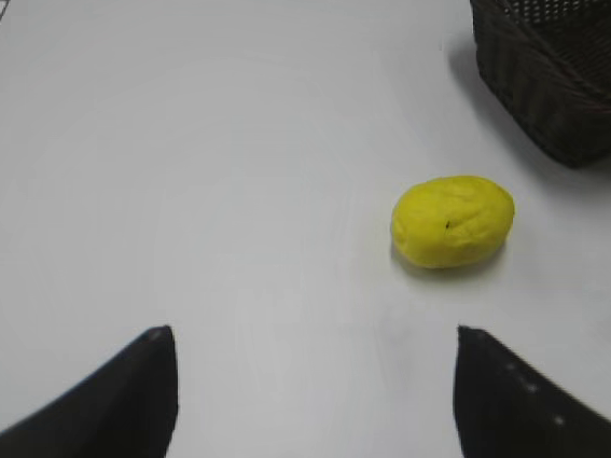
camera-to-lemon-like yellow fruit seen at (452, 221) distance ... 13.2 inches.
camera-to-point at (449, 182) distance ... 13.9 inches.
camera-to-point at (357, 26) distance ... 20.3 inches.
